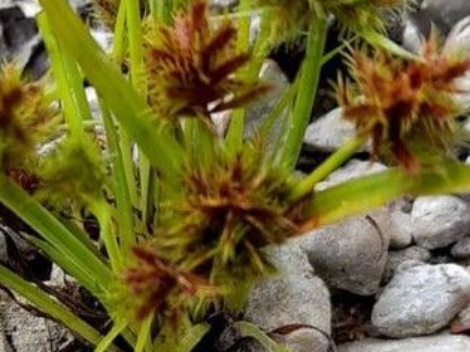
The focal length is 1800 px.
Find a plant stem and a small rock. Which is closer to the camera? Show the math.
Plant stem: at (305, 93), depth ≈ 27.1 cm
Small rock: at (288, 310), depth ≈ 30.1 cm
Depths: 27.1 < 30.1
Answer: plant stem
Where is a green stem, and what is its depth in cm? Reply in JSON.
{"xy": [17, 285], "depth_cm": 27.8}
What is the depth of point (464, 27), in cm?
37.4
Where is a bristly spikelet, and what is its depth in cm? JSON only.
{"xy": [227, 220], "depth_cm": 24.7}
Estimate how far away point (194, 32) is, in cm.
24.8
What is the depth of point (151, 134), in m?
0.258
